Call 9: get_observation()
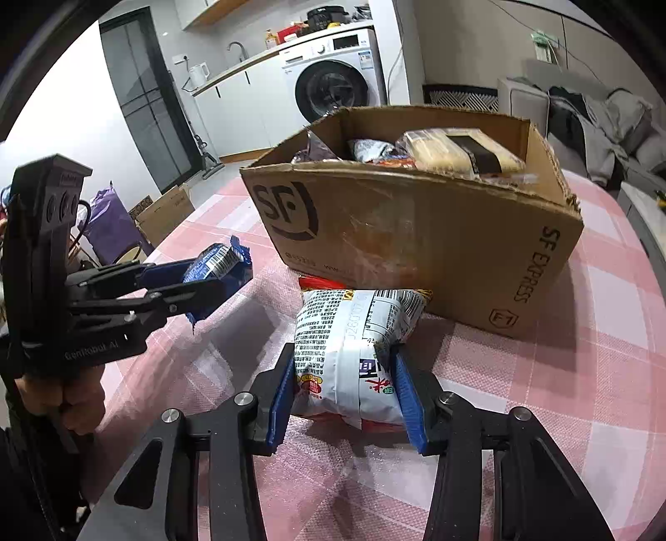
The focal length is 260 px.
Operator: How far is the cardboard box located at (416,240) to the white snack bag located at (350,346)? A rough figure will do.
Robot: approx. 0.06 m
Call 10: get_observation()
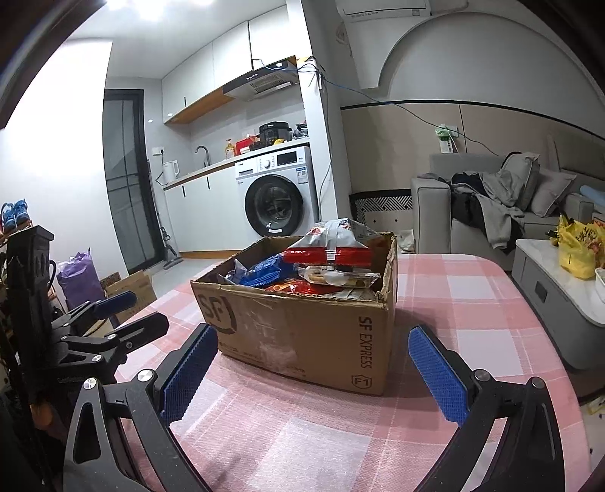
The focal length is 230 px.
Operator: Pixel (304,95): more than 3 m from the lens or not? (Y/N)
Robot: N
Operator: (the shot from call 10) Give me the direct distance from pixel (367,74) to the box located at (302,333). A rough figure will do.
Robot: approx. 2.19 m
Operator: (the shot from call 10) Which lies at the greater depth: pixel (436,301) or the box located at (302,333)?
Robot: pixel (436,301)
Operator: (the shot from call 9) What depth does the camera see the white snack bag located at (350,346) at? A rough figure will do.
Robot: approx. 0.10 m
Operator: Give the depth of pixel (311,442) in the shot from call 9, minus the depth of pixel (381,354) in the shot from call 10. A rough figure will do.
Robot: -0.03 m
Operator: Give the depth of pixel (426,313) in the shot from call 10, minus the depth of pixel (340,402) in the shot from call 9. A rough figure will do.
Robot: 0.18 m
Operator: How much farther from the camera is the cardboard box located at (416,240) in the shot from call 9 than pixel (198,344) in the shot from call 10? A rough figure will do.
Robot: 0.04 m
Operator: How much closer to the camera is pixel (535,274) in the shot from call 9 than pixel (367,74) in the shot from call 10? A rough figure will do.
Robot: 1.40 m
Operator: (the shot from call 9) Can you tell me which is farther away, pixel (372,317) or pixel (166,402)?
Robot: pixel (166,402)
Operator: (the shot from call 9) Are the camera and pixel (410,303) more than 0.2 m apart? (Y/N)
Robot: N
